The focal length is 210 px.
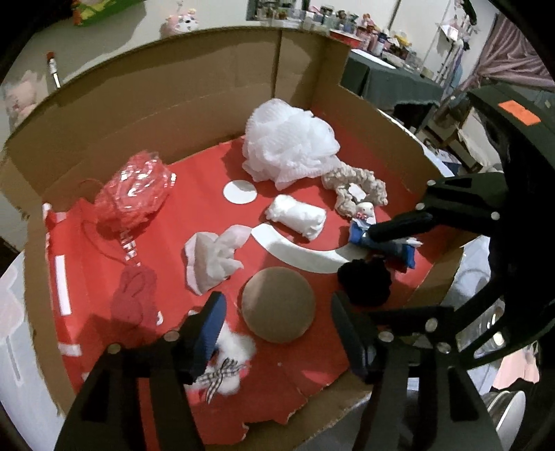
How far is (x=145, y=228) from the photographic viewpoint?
0.165 metres

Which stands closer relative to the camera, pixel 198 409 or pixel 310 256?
pixel 198 409

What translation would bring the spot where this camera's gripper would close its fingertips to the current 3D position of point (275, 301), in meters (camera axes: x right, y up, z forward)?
(-0.001, -0.008, 0.015)

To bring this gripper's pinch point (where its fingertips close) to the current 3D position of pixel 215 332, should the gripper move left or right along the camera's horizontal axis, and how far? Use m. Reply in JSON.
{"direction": "left", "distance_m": 0.030}

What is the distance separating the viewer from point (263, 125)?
16.4 centimetres

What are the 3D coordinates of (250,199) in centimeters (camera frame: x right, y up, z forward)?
(-2.5, 3.8, 19.3)

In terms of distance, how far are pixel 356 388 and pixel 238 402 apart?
78mm

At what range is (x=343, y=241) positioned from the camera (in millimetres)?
186

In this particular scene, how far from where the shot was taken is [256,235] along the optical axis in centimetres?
17.7

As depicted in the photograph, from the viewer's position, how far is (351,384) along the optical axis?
109 millimetres

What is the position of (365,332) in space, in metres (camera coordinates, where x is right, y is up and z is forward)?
(0.036, -0.037, 0.076)

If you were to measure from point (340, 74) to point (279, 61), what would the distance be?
0.073 m

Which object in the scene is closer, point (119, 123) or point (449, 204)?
point (449, 204)

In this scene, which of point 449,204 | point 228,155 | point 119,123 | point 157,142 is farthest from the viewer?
point 228,155

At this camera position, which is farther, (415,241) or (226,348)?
(415,241)

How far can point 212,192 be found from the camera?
0.192 meters

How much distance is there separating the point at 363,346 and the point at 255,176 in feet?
0.555

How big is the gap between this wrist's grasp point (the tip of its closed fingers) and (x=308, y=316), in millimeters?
32

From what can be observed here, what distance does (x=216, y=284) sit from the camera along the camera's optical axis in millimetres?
144

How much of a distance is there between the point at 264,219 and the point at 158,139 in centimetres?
13.4

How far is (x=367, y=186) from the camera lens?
181 mm

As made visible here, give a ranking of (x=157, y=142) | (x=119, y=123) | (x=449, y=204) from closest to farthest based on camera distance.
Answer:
(x=449, y=204) < (x=119, y=123) < (x=157, y=142)

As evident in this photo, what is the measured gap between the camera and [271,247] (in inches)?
6.83

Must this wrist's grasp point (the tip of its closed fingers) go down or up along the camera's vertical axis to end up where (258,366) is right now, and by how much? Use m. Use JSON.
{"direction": "down", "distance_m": 0.052}

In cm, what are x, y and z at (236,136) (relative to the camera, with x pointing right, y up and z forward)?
(-4.9, 12.4, 22.8)

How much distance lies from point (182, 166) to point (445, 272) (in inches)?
11.17

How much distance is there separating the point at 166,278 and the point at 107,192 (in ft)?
0.281
